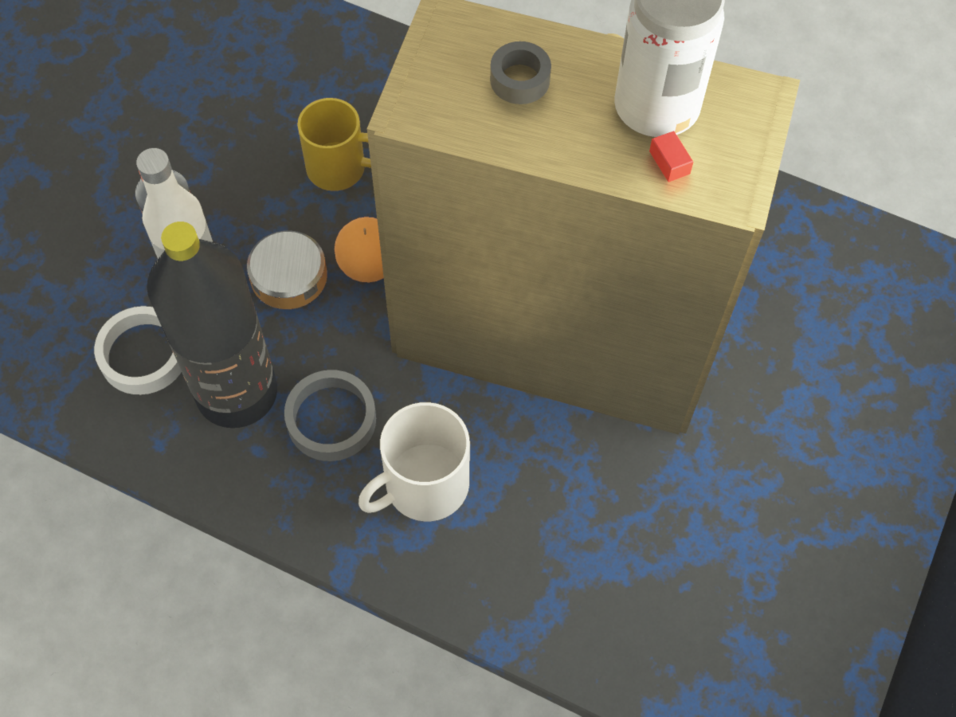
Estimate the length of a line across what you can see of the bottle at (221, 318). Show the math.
True size: about 8.5 cm
Edge pixels: (169, 342), (253, 304)
Apparent size = sqrt((253 - 169)^2 + (342 - 304)^2) = 92 px
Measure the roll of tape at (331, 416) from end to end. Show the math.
True size: about 9.7 cm
Edge pixels: (318, 372), (343, 458)
Apparent size = sqrt((343 - 318)^2 + (458 - 372)^2) = 90 px
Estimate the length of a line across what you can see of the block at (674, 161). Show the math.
True size: about 3.7 cm
Edge pixels: (659, 136), (683, 176)
Apparent size = sqrt((683 - 659)^2 + (176 - 136)^2) = 47 px
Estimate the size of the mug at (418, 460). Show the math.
True size: about 12.2 cm
Edge pixels: (409, 517), (428, 402)
Apparent size = sqrt((428 - 409)^2 + (517 - 402)^2) = 117 px
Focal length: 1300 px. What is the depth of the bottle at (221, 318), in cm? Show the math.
Depth = focal length * true size / apparent size = 1300 * 8.5 / 92 = 120.1 cm
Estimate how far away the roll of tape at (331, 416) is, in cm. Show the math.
Depth = focal length * true size / apparent size = 1300 * 9.7 / 90 = 140.1 cm
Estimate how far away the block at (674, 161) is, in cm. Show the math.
Depth = focal length * true size / apparent size = 1300 * 3.7 / 47 = 102.3 cm
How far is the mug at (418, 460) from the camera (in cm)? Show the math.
Depth = focal length * true size / apparent size = 1300 * 12.2 / 117 = 135.6 cm
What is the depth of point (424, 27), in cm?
109.9
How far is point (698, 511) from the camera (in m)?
1.334
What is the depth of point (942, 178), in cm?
248.2
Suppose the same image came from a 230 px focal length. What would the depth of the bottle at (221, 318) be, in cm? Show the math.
Depth = focal length * true size / apparent size = 230 * 8.5 / 92 = 21.2 cm
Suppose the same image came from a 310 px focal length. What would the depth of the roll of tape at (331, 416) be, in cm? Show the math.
Depth = focal length * true size / apparent size = 310 * 9.7 / 90 = 33.4 cm
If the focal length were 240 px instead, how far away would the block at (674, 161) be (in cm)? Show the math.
Depth = focal length * true size / apparent size = 240 * 3.7 / 47 = 18.9 cm
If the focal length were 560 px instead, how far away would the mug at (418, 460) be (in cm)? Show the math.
Depth = focal length * true size / apparent size = 560 * 12.2 / 117 = 58.4 cm
